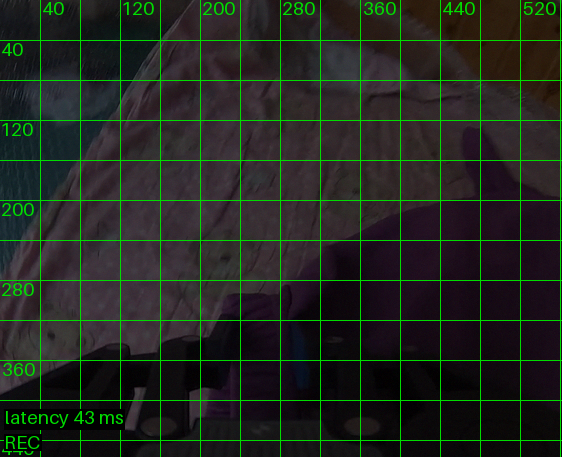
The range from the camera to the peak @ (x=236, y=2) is 11.8 inches.
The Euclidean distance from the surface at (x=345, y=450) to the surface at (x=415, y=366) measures 1.6 inches.
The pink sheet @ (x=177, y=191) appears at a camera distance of 10.3 inches.
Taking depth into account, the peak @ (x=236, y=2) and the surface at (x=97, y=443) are 14.7 inches apart.
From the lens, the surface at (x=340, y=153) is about 12.4 inches away.
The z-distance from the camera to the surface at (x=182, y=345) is 3.6 inches.
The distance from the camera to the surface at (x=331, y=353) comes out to 3.8 inches.
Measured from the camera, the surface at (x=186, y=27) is 11.8 inches away.
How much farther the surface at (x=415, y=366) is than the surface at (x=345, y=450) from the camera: 1.2 inches.
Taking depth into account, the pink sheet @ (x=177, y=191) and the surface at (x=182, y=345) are 7.4 inches apart.
